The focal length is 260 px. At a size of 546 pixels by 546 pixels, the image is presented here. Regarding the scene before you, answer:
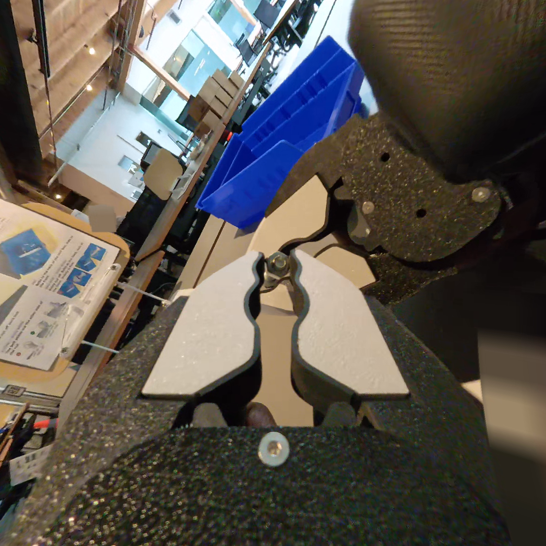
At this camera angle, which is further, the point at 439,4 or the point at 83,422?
the point at 83,422

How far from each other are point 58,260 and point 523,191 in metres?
0.718

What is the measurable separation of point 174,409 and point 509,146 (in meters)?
0.081

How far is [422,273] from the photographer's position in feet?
0.373

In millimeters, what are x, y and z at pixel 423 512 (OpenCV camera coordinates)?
(25, 40, 42)

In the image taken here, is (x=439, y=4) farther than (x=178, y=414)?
No

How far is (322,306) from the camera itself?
91 millimetres

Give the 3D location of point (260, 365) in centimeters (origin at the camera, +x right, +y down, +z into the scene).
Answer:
(-0.4, 2.7, 7.4)

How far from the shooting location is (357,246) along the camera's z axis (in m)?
0.168

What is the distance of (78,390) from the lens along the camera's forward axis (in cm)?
160.6

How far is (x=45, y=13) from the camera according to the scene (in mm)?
3864

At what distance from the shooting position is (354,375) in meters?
0.068

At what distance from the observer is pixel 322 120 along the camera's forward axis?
469 millimetres

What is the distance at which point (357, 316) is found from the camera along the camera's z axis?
0.285 ft

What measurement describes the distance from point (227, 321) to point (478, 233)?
10.1cm

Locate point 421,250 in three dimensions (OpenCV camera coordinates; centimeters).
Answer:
(6.5, -1.0, 11.0)

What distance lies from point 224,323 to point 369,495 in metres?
0.057

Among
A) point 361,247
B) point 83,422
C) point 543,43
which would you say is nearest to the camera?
point 543,43

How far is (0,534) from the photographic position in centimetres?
357.3

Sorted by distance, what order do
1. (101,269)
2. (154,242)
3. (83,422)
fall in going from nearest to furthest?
(83,422), (101,269), (154,242)

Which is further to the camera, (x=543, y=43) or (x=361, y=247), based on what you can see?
(x=361, y=247)

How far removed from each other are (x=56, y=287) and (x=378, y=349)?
0.673m

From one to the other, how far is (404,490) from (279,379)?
0.235m
